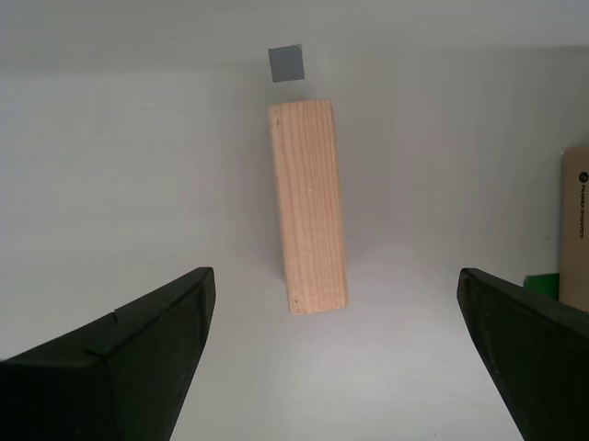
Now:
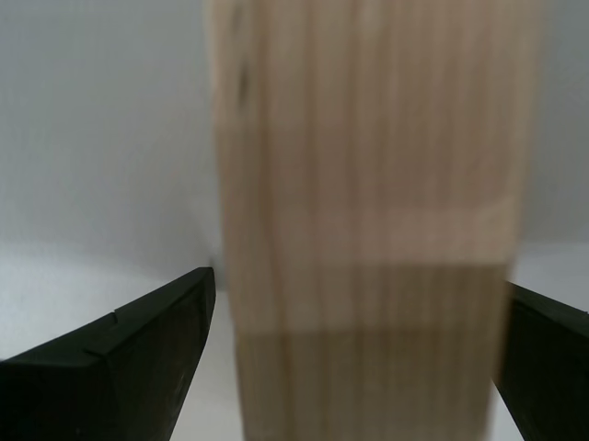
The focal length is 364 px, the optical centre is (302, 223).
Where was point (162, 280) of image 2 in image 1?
[222, 216]
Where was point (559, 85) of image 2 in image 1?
[388, 117]
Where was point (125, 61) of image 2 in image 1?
[206, 117]
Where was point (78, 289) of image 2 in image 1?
[180, 224]
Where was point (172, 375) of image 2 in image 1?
on the gripper
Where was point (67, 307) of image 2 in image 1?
[174, 234]
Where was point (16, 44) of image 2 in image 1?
[159, 113]
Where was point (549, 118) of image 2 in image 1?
[387, 130]
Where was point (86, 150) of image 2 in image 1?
[187, 156]
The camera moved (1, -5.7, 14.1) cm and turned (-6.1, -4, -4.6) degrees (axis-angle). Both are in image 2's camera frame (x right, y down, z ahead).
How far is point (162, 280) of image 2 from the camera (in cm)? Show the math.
Match in image 1: (222, 216)
Lens distortion: small
With the camera's turn undone = (222, 216) rotated by (6.1, 4, 4.6) degrees = (250, 172)
Parallax in y = 172 − 280 = -108 px
Pixels from centre = 172 − 223 = -51 px
Depth = (focal length × move down − pixels from centre × move ahead) ÷ parallax = (364 × (-5.7) − (-51) × 14.1) ÷ (-108) = (-2074.8 − (-719.1)) ÷ (-108) = -1355.7 ÷ (-108) = 12.6 cm
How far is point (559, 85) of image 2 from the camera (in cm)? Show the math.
Match in image 1: (388, 117)
Lens distortion: small
With the camera's turn undone = (388, 117) rotated by (6.1, 4, 4.6) degrees = (430, 80)
Parallax in x = 430 − 559 = -129 px
Pixels from centre = 430 − 302 = 128 px
Depth = (focal length × move right − pixels from centre × move ahead) ÷ parallax = (364 × 1 − 128 × 14.1) ÷ (-129) = (364 − 1804.8) ÷ (-129) = -1440.8 ÷ (-129) = 11.2 cm
